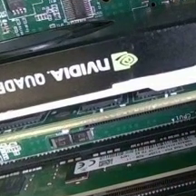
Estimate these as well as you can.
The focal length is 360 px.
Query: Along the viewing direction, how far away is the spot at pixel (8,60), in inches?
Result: approximately 3 in
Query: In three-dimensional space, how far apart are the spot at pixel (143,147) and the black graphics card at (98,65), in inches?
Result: approximately 3 in
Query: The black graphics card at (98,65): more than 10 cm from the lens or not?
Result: no
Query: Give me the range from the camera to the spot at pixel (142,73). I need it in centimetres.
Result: approximately 7 cm
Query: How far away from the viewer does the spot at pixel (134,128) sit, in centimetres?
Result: approximately 15 cm
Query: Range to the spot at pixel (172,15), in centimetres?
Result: approximately 8 cm
